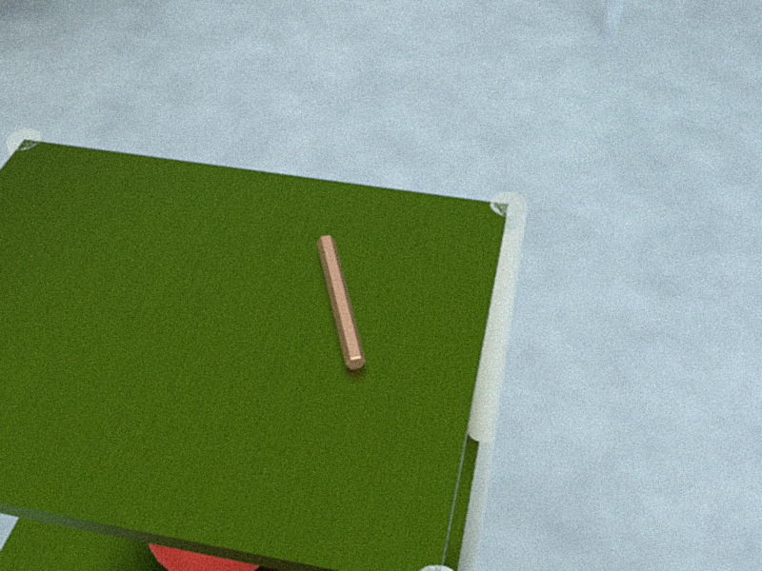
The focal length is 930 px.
From the lens, the spot at pixel (207,542) is about 36.2 centimetres away.
The spot at pixel (464,569) is at a depth of 77.6 centimetres.
Between the spot at pixel (83,340) and the spot at pixel (127,11), the one that comes first in depth is the spot at pixel (83,340).
Of the spot at pixel (491,511) and the spot at pixel (452,239), the one with the larger depth is the spot at pixel (491,511).
The direct distance between the spot at pixel (491,511) and the spot at pixel (162,458) works out to 51.6 centimetres.
